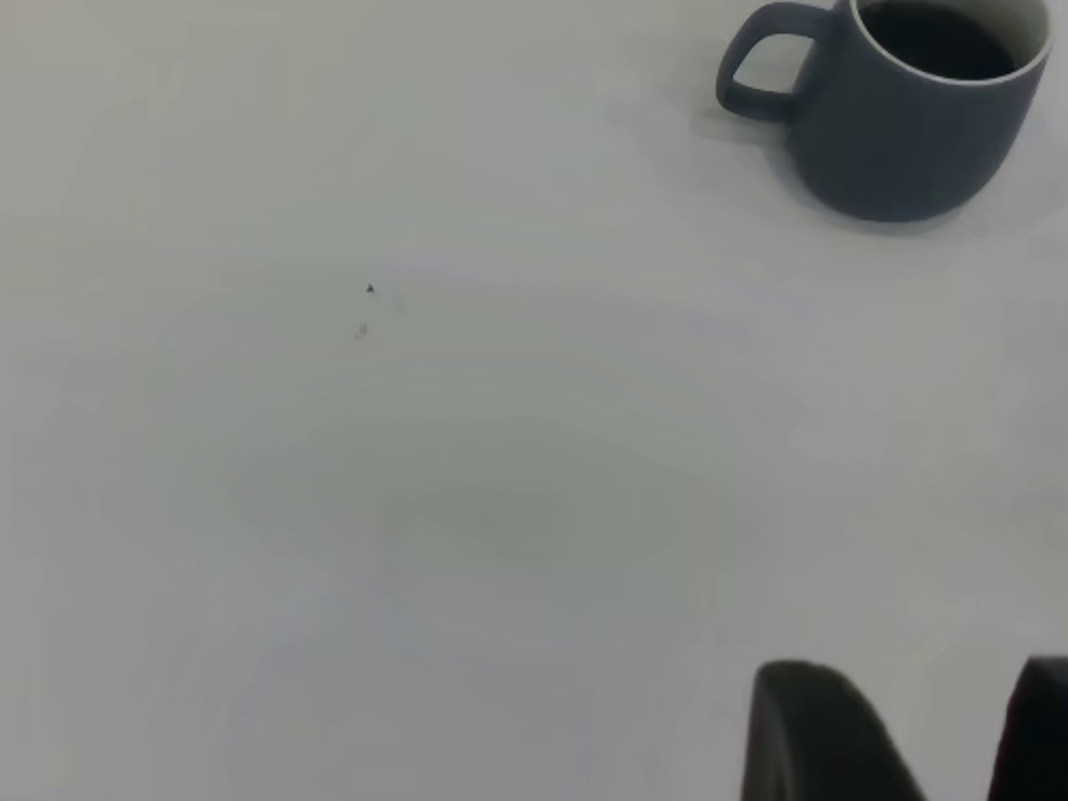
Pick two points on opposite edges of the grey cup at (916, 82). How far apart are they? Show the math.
Actual size ≈ 10.0 cm
Opposite edges: (836, 4), (1000, 164)
Apparent size = √((1000 - 836)² + (164 - 4)²) = 229 px
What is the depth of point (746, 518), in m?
0.52
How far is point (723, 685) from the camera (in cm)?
48.4
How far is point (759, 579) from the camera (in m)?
0.50
